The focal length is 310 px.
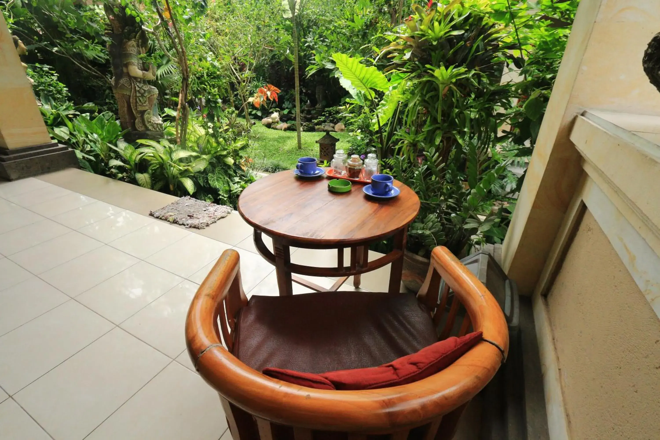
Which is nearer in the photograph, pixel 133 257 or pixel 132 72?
pixel 133 257

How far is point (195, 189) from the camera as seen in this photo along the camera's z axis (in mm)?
3113

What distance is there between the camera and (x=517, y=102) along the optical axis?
2.13m

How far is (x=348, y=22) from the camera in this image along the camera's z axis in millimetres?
3789

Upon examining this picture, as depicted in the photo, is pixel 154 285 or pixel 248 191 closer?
pixel 248 191

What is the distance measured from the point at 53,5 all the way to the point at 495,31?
5535mm

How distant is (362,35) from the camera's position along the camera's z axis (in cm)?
397

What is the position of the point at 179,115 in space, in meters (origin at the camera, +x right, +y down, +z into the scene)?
(-1.73, -1.20, 3.53)

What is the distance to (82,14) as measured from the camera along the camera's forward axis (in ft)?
14.0

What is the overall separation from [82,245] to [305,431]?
8.07 feet

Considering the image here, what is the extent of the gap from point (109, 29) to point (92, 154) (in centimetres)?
148

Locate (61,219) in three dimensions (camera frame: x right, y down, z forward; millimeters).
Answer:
(-2214, -6, 2527)

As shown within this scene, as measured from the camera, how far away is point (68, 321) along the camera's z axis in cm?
158

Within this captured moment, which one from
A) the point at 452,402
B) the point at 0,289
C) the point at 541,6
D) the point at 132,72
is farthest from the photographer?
the point at 132,72

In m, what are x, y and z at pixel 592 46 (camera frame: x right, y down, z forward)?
(0.72, -0.48, 0.84)

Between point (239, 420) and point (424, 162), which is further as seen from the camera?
point (424, 162)

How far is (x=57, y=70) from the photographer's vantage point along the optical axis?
498 cm

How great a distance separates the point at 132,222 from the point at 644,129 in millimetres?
2978

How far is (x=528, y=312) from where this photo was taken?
118 centimetres

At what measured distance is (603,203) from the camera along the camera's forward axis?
77 cm

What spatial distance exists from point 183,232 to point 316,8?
5049 millimetres

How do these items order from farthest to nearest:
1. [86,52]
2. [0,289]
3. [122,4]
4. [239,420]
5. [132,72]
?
[86,52]
[132,72]
[122,4]
[0,289]
[239,420]

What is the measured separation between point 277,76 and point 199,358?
8622 mm
